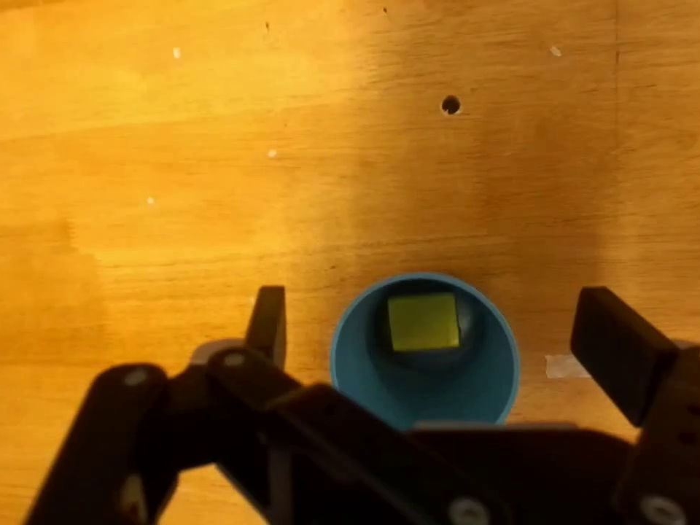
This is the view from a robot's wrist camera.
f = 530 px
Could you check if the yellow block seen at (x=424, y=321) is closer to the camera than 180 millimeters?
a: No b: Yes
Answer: a
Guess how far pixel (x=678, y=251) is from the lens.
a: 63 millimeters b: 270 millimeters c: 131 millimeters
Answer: b
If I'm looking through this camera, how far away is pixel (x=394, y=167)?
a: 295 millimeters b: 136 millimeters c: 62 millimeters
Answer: a
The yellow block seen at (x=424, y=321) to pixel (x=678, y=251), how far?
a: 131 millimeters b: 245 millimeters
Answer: a
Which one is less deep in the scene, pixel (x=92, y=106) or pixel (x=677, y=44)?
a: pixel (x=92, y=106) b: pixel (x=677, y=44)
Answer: b
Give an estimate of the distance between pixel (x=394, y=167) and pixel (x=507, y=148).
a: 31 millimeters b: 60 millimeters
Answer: b
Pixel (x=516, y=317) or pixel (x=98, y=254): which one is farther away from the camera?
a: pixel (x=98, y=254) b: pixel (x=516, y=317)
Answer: a
